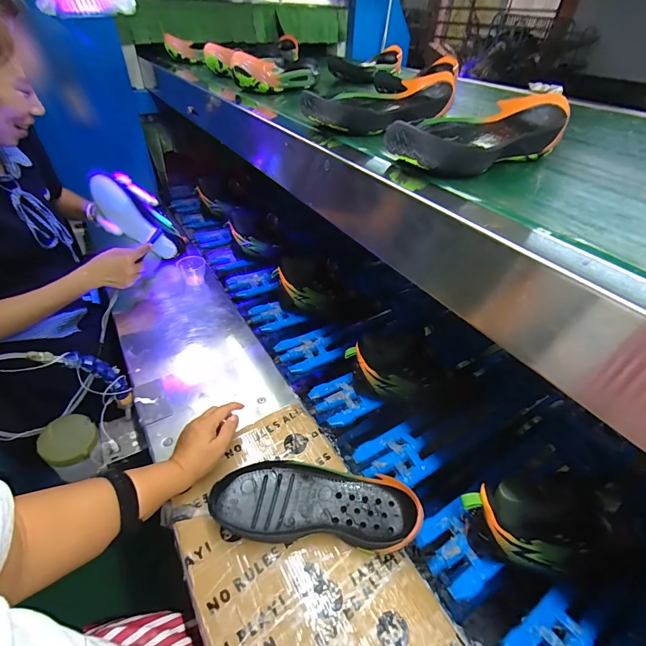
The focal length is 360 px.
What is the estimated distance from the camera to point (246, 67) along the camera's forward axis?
0.632 metres

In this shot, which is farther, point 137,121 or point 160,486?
point 137,121

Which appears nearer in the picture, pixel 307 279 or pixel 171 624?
pixel 171 624

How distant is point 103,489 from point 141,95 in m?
1.043

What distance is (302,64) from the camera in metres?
0.733

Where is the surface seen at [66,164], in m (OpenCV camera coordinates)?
(-0.794, -0.492, 1.108)

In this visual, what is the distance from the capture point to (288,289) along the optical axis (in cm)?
80.5

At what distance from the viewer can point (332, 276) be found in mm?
808

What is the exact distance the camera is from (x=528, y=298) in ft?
2.090

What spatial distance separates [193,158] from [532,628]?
1.397 m

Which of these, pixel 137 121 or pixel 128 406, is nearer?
pixel 128 406

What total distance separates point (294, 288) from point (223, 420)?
0.360m

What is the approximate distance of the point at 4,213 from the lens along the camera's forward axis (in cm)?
65.7

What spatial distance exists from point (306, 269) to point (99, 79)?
2.080 feet

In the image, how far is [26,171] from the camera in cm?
72.9

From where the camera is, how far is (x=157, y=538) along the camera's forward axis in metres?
0.474

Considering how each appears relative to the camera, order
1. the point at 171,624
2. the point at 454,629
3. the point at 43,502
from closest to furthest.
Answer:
the point at 43,502, the point at 454,629, the point at 171,624

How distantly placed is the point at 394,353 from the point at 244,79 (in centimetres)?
55.6

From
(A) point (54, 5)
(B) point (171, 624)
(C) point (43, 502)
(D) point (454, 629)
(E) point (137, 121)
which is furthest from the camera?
(E) point (137, 121)

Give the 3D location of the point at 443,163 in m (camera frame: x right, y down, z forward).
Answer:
(0.113, -0.149, 0.335)

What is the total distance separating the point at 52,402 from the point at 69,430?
0.981 feet

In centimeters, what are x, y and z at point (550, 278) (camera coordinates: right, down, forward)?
(38.6, -7.5, 60.7)

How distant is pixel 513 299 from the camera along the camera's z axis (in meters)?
0.647
